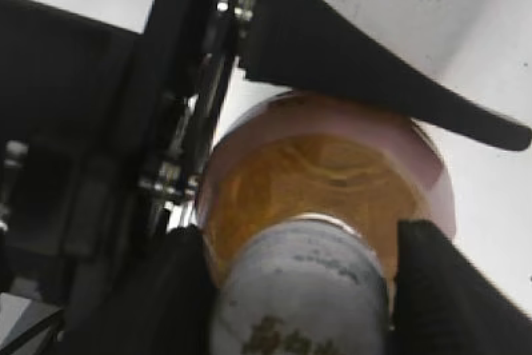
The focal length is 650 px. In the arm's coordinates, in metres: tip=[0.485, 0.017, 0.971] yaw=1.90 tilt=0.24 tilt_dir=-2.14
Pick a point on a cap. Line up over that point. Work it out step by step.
Cap: pixel (300, 338)
Where the gripper would land: (300, 273)
Offset right in the image ≈ 0.003 m
Offset up in the image ≈ -0.002 m
Image right, in the arm's axes = (cos(yaw), sin(yaw)) = (cos(1.90), sin(1.90)) = (-0.323, 0.946)
Image up, in the arm's axes = (-sin(yaw), cos(yaw)) = (-0.946, -0.323)
Move = offset right × image right + offset up × image up = 0.003 × (-0.323, 0.946) + (-0.002) × (-0.946, -0.323) = (0.001, 0.003) m
New position = tip + move = (0.485, 0.017) + (0.001, 0.003) = (0.486, 0.020) m
Distance to move = √(0.001² + 0.003²) = 0.003 m
Lined up before moving (within 0.02 m)? 0.003 < 0.02, so yes
